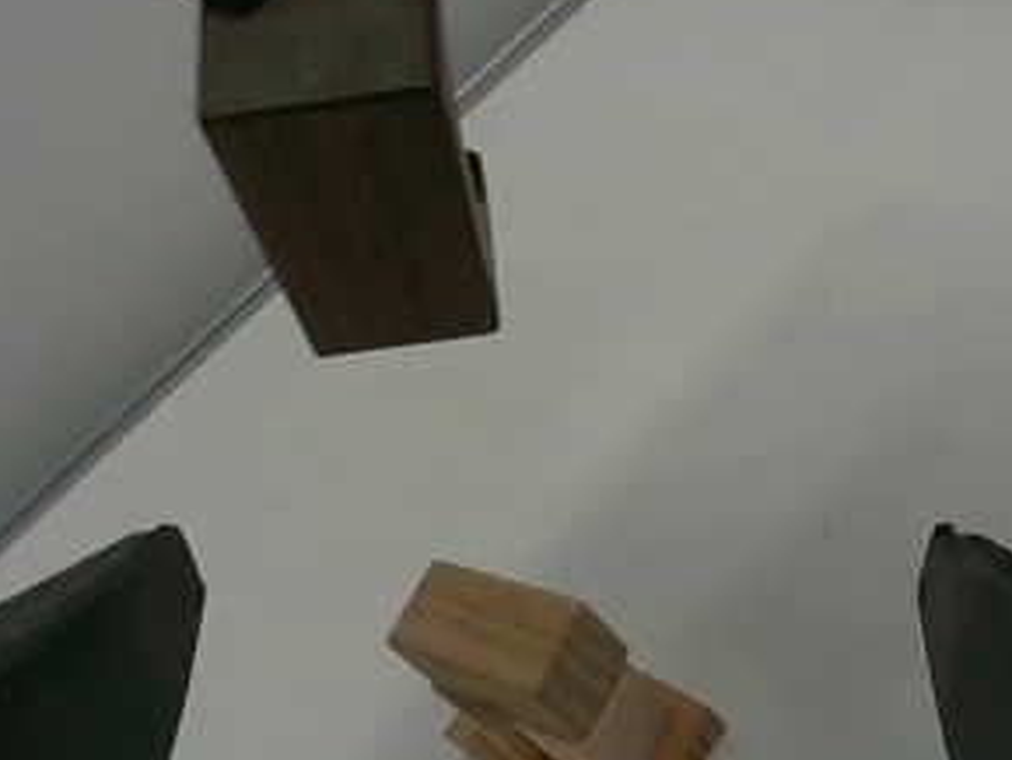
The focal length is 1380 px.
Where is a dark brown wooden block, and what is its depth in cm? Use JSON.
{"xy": [330, 117], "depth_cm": 16.5}
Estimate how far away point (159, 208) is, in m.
0.70
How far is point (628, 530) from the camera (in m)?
0.48
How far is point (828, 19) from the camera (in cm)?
61.1
